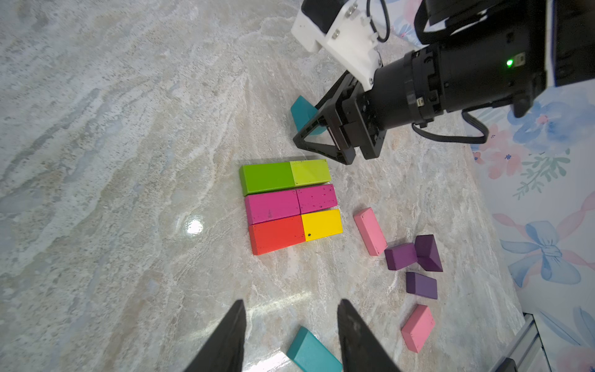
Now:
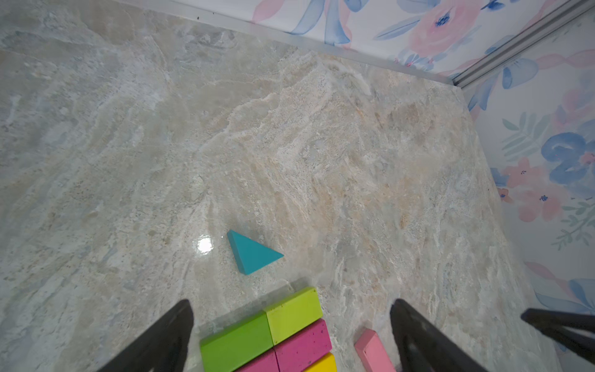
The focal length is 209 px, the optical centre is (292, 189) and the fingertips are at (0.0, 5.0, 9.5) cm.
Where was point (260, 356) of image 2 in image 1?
[285, 188]
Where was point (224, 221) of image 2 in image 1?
[257, 95]
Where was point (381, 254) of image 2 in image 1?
[375, 161]
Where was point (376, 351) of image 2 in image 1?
[371, 220]
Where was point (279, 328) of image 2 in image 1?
[299, 176]
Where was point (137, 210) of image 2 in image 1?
[193, 64]
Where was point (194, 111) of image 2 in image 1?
[235, 10]
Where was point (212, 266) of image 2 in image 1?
[248, 122]
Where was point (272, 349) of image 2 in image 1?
[294, 187]
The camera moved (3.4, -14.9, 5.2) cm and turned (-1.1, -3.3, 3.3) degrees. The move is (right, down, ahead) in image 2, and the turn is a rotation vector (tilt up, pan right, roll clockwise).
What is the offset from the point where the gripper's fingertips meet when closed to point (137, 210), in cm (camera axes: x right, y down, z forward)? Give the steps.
Match in image 1: (193, 64)
Lens distortion: small, but non-square pixels can throw off triangulation
Estimated depth ≈ 18.8 cm
Right of the camera = (x − centre x) × depth / focal length = (137 − 292) × 18.8 / 209 = -13.9 cm
Down from the camera = (y − centre y) × depth / focal length = (210 − 189) × 18.8 / 209 = 1.9 cm
Offset = (right, down, depth) − fingertips = (-13.9, 1.9, 18.8) − (0.0, 5.0, 9.5) = (-13.9, -3.1, 9.3) cm
Is that point where the fingertips would close? no
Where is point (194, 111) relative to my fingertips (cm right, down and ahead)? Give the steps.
Match in image 1: (235, 10)
Lens distortion: small, but non-square pixels can throw off triangulation
Estimated depth ≈ 23.2 cm
Right of the camera ≈ -10.9 cm
Down from the camera ≈ -8.1 cm
Offset = (right, down, depth) − fingertips = (-10.9, -8.1, 23.2) − (0.0, 5.0, 9.5) = (-10.9, -13.1, 13.7) cm
Is that point where the fingertips would close? no
